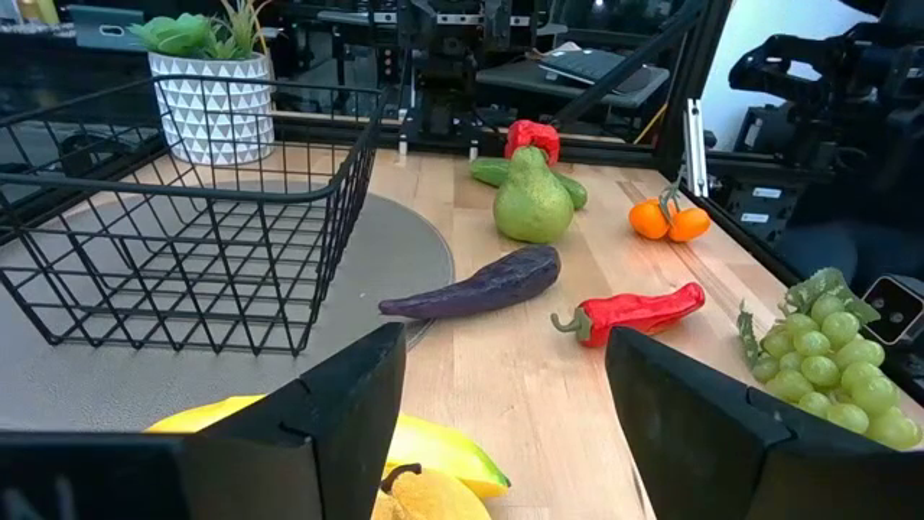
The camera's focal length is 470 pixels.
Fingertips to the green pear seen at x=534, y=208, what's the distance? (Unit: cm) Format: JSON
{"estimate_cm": 37.4}

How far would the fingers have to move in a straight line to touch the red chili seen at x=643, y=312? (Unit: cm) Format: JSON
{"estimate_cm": 28.4}

